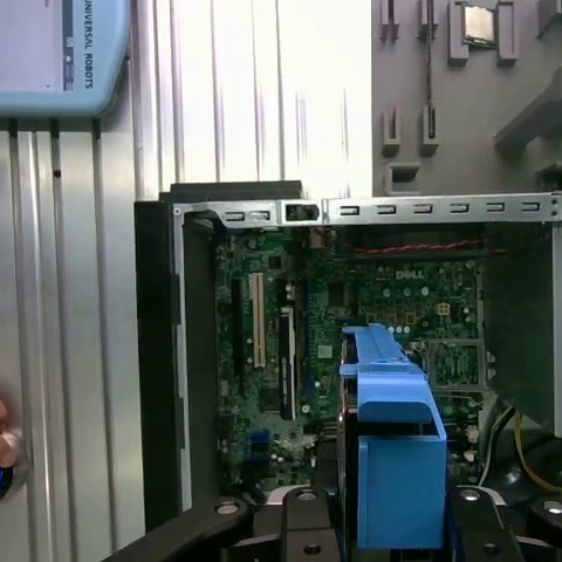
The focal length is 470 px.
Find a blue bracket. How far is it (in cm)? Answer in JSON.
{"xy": [401, 465], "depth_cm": 11.1}
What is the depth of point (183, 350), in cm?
28.3
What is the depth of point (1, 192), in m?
0.449
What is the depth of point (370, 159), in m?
0.453
